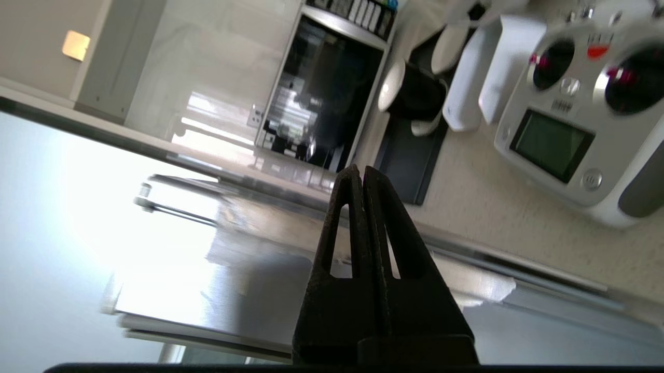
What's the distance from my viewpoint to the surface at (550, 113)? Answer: That's 299 mm.
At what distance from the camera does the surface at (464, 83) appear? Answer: Approximately 465 mm.
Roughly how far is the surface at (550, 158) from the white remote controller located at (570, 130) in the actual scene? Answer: Around 27 mm.
